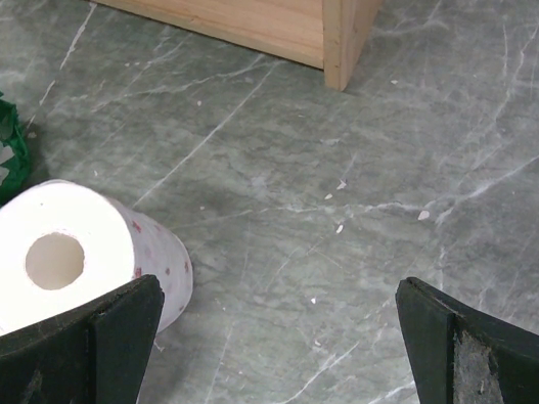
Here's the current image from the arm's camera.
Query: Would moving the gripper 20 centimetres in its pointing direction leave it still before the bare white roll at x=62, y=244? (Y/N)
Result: N.
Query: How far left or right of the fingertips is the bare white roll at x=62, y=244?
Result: 14.8 centimetres left.
